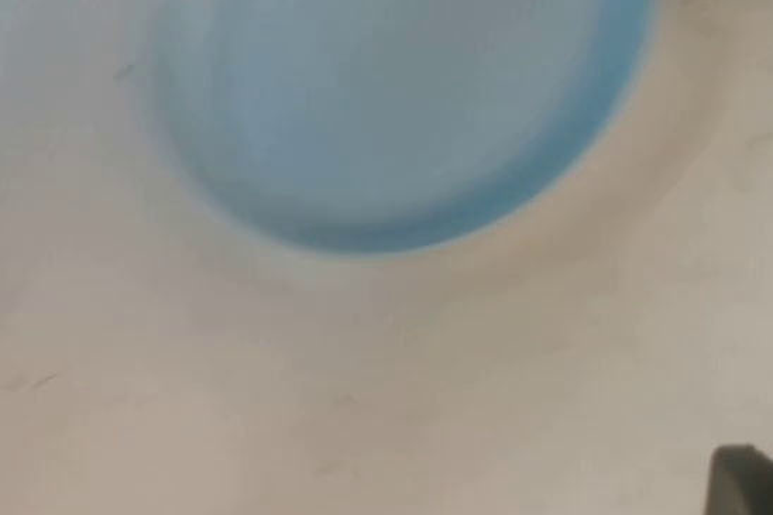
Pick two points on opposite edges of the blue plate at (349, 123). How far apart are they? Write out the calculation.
Actual size ≈ 17.8 cm
Edges: (165, 124), (604, 124)
Size in the image = 604 − 165 = 439 px
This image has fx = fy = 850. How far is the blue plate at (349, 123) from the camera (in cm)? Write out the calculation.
Depth = focal length × actual size / size in the image = 850 × 17.8 / 439 = 34.5 cm
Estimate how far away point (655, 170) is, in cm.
31.8
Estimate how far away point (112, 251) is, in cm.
34.2
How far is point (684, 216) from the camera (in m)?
0.313
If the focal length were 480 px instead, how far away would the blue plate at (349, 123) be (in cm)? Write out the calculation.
Depth = focal length × actual size / size in the image = 480 × 17.8 / 439 = 19.5 cm
